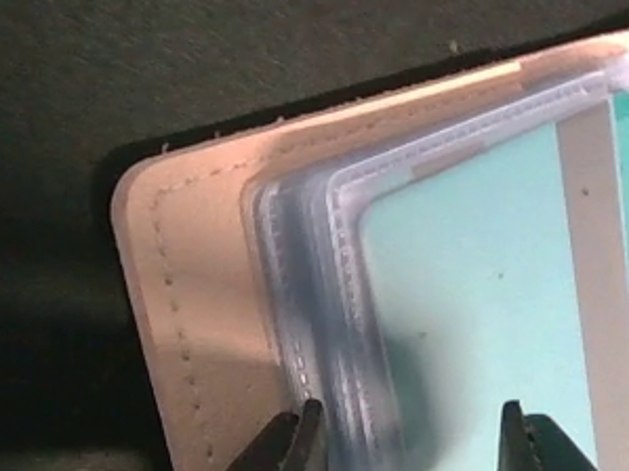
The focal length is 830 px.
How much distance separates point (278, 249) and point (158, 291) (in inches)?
0.54

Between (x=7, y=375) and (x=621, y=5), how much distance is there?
102 millimetres

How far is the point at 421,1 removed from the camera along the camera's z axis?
0.338 feet

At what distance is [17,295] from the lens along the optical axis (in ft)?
0.268

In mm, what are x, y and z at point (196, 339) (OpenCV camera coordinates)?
(-12, 11, 90)

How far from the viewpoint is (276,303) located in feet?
0.307

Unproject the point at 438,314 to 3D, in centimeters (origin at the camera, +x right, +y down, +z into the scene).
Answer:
(1.6, 1.0, 10.4)

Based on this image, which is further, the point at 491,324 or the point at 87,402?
the point at 491,324

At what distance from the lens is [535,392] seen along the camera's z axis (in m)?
0.118

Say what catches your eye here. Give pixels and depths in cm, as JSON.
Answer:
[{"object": "teal card", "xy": [470, 333], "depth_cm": 10.8}, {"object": "holder", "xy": [196, 291], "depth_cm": 8.9}]

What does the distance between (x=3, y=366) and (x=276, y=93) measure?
1.55 inches

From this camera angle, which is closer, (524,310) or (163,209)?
(163,209)

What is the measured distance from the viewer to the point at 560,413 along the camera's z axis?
123 mm

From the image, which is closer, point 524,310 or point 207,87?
point 207,87

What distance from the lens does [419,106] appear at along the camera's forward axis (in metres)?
0.102

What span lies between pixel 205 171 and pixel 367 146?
0.021m

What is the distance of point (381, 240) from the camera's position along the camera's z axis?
97mm

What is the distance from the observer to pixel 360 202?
94 mm
